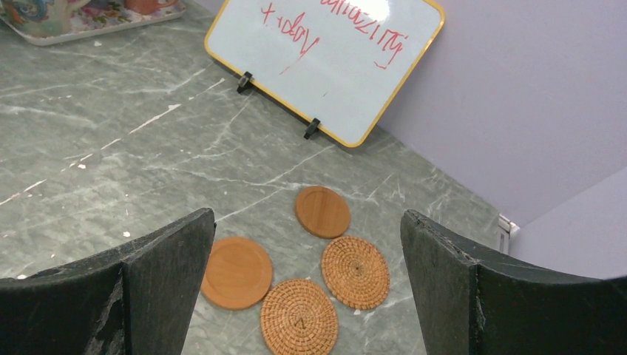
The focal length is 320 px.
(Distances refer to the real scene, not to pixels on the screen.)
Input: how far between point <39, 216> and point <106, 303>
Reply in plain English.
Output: Point <39, 216> and point <106, 303> sit about 376 mm from each other.
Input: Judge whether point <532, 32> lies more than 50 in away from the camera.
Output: Nope
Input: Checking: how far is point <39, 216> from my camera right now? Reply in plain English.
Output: From the lens, point <39, 216> is about 349 mm away.
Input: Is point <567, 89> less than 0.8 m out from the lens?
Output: Yep
